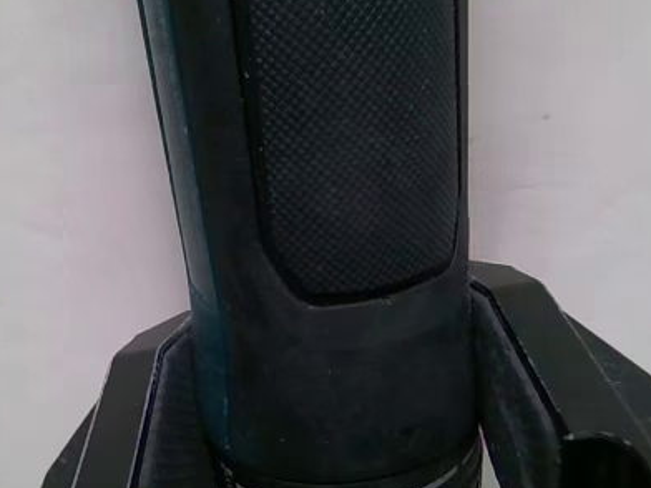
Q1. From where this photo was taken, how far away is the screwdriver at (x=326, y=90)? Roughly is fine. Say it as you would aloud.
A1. Sixty-six millimetres.

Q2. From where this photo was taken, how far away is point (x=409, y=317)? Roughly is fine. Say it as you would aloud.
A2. Seventy-five millimetres.

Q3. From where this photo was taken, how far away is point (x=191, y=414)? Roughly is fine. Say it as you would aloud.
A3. Eighty-two millimetres.

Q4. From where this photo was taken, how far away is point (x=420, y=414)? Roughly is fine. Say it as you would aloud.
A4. Seventy-eight millimetres.

